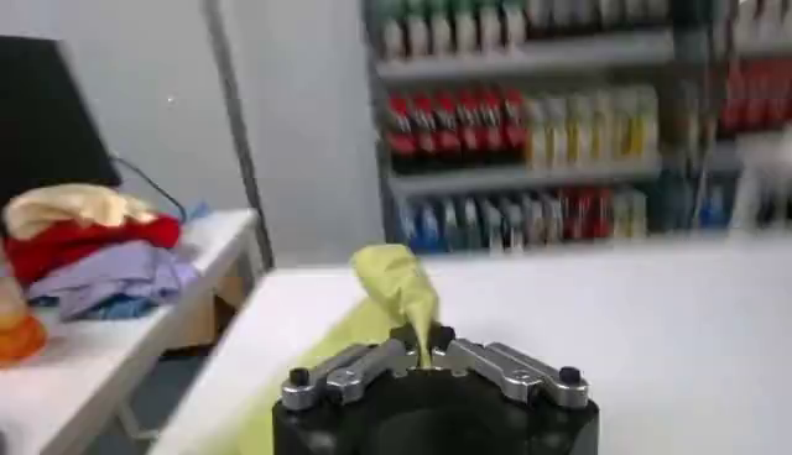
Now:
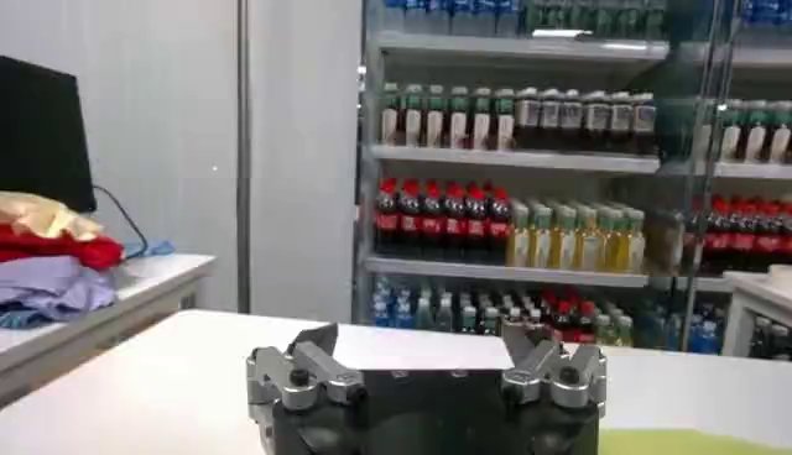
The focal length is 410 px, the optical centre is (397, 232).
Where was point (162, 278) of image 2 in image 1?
[222, 242]
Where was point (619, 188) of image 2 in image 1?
[634, 73]
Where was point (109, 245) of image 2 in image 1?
[169, 222]
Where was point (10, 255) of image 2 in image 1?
[86, 249]
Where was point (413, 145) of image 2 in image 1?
[421, 57]
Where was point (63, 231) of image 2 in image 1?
[126, 217]
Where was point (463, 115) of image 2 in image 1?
[469, 18]
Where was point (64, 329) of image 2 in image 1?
[175, 310]
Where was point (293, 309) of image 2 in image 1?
[313, 238]
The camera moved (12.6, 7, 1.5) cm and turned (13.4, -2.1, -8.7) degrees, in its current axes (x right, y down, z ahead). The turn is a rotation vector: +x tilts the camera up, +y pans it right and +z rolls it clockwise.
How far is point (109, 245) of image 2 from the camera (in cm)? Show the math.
In image 1: (169, 222)
Lens distortion: small
Corrected for the turn = (169, 222) rotated by (-13.4, 2.1, 8.7) degrees = (183, 285)
Parallax in x = 183 - 109 = 74 px
Pixels from centre = 183 - 397 = -214 px
Depth = (focal length × move right - pixels from centre × move ahead) / parallax = (410 × 12.6 - (-214) × 1.5) / 74 = (5166 - (-321)) / 74 = 5487 / 74 = 74.1 cm
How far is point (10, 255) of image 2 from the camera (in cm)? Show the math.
In image 1: (86, 249)
Lens distortion: small
Corrected for the turn = (86, 249) rotated by (-13.4, 2.1, 8.7) degrees = (96, 299)
Parallax in x = 96 - 10 = 86 px
Pixels from centre = 96 - 397 = -301 px
Depth = (focal length × move right - pixels from centre × move ahead) / parallax = (410 × 12.6 - (-301) × 1.5) / 86 = (5166 - (-451.5)) / 86 = 5617.5 / 86 = 65.3 cm
